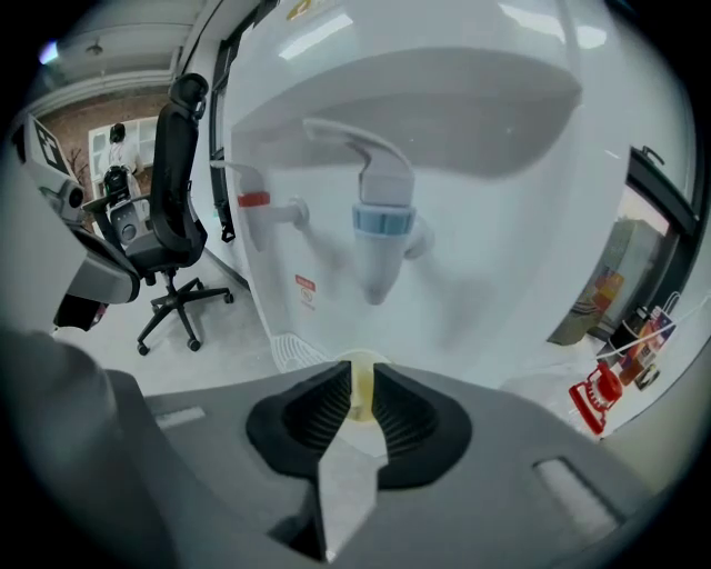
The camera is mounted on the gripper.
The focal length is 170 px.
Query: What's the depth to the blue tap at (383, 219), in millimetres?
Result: I'd estimate 60 millimetres.
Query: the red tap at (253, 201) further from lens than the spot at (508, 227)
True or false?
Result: True.
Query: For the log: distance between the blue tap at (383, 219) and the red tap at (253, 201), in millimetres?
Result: About 107 millimetres apart.
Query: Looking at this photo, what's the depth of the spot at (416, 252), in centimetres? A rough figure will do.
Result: Estimated at 11 centimetres.
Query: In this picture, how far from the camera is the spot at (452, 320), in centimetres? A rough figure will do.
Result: Close to 11 centimetres.
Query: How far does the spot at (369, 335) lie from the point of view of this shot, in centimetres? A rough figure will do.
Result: It's roughly 17 centimetres from the lens.
